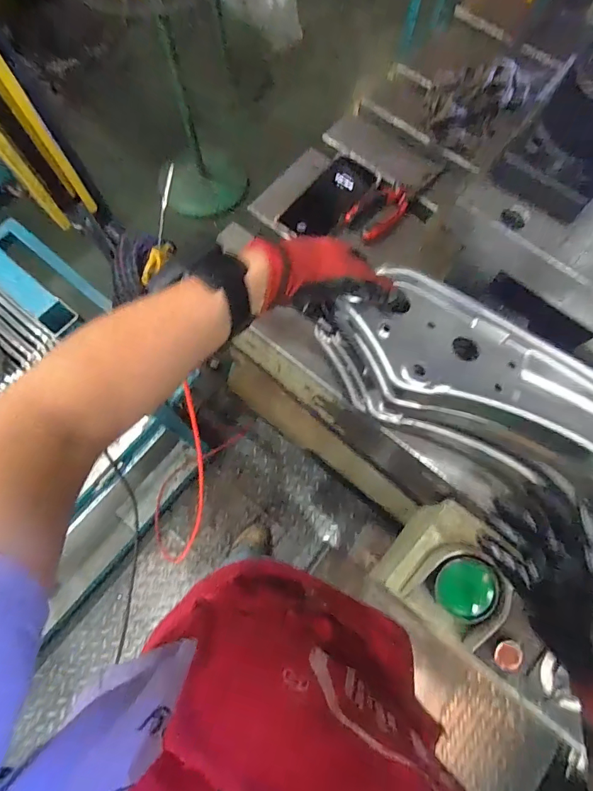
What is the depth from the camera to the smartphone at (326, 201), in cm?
59.8
